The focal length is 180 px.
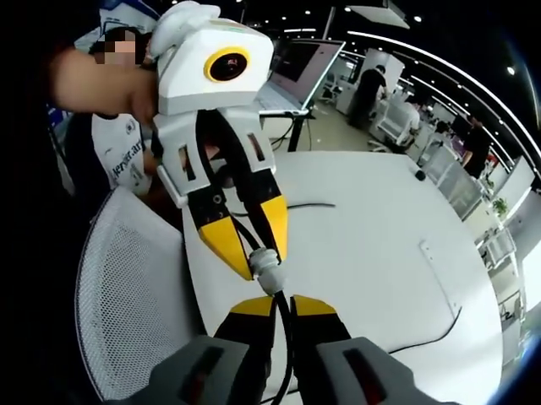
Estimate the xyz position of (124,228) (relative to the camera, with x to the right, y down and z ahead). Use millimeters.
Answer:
(-211, 26, 179)

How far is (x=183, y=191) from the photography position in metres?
0.10

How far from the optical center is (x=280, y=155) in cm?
53.0

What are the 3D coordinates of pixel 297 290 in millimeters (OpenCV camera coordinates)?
(34, 140, 285)

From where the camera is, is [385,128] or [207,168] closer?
[207,168]

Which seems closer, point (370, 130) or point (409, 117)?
point (409, 117)

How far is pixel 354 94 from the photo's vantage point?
9.103ft

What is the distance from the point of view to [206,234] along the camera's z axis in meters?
0.10

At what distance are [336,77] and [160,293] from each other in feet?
15.55

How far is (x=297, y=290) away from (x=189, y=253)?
0.20 metres

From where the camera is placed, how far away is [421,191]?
0.62 m

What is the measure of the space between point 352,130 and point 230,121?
3.44m

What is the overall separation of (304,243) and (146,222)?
0.29 meters

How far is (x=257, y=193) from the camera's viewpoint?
0.414 ft

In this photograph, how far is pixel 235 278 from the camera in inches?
10.99

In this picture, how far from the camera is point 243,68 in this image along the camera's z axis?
86 millimetres

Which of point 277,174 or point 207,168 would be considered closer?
point 207,168
